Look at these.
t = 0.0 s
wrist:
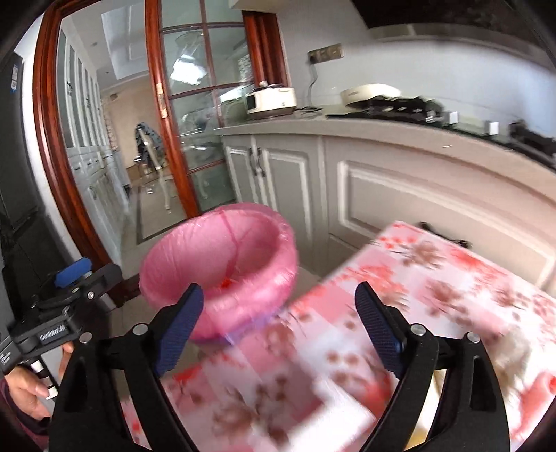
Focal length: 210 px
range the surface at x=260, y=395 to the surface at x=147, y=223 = 98 inches
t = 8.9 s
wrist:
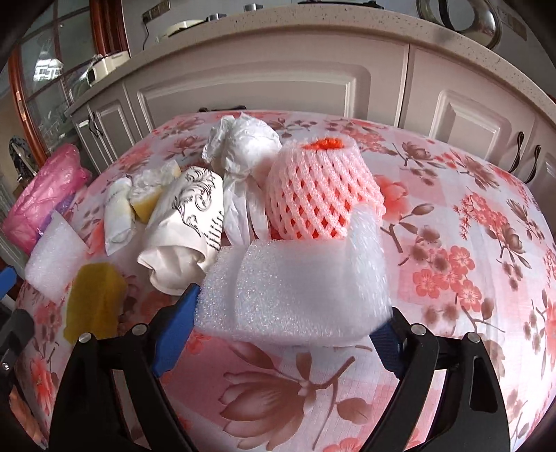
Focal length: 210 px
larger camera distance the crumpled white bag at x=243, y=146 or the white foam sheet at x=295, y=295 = The crumpled white bag
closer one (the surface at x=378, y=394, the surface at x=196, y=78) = The surface at x=378, y=394
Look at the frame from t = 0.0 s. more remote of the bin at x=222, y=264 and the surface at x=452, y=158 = The bin at x=222, y=264
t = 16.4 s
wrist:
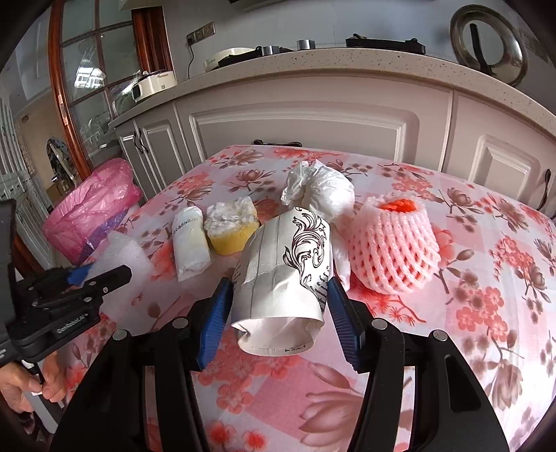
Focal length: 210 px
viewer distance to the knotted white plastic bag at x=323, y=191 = 7 inches
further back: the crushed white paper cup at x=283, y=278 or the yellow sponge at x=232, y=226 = The yellow sponge
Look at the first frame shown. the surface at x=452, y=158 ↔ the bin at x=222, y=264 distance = 20 inches
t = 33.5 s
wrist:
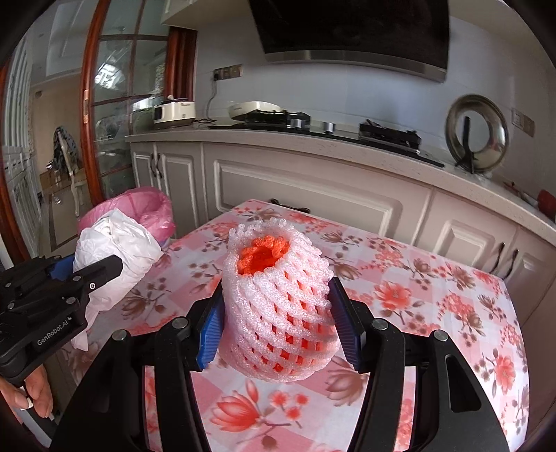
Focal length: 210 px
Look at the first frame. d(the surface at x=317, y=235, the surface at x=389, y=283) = 19 inches
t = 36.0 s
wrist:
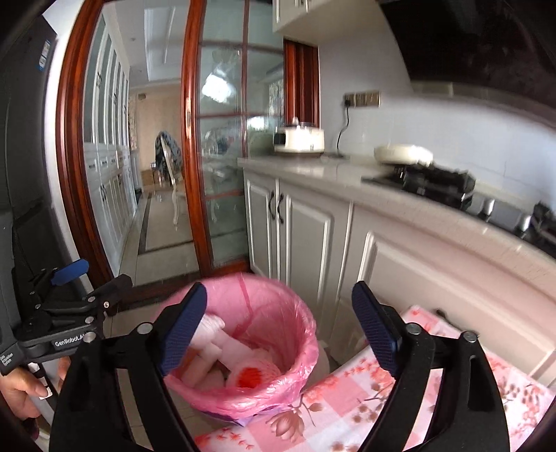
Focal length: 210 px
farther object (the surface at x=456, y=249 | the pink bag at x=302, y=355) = The surface at x=456, y=249
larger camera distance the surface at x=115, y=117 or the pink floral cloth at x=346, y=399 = The surface at x=115, y=117
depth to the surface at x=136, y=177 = 140 inches
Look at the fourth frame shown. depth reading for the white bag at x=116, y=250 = 5 inches
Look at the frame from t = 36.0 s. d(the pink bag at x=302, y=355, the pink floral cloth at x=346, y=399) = 4 inches
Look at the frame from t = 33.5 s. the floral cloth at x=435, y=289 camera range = 13 inches
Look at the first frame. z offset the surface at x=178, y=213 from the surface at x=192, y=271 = 71 inches
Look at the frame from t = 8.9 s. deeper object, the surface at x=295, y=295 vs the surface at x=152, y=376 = The surface at x=295, y=295
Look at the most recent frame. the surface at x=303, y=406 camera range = 9 inches
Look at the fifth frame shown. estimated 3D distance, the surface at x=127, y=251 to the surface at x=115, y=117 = 62 inches
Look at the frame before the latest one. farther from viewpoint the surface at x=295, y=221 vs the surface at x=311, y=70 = The surface at x=311, y=70
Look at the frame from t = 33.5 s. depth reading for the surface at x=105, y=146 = 39 inches
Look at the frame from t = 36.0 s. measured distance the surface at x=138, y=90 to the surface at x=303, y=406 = 217 inches
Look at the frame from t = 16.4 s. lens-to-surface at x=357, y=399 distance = 4 inches
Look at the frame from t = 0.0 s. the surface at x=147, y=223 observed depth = 85 inches
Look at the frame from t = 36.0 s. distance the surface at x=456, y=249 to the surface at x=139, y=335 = 18 inches
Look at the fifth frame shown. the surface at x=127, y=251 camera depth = 70 inches
